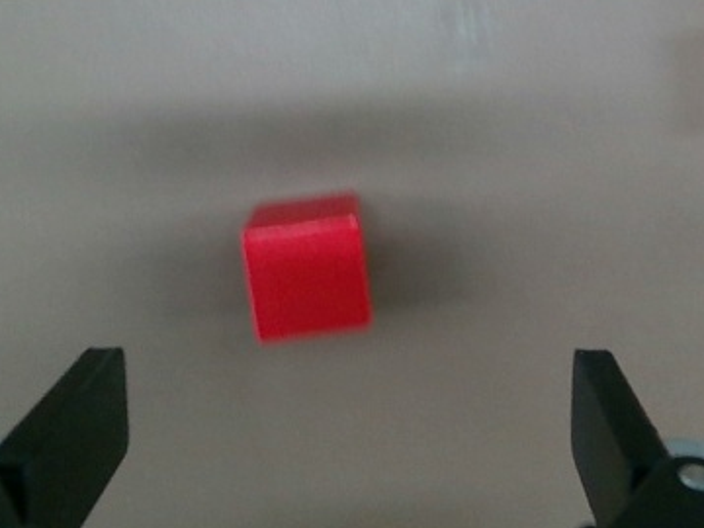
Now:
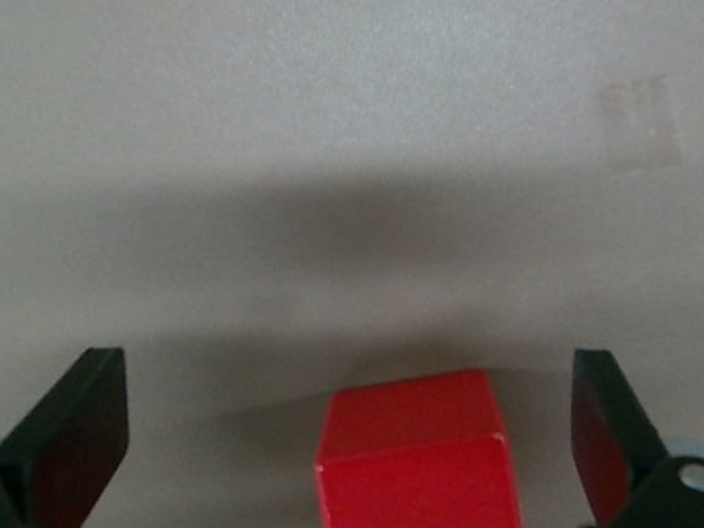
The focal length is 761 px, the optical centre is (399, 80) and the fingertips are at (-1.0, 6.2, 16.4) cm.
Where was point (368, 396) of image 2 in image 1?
[278, 208]
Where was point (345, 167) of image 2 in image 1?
[265, 57]
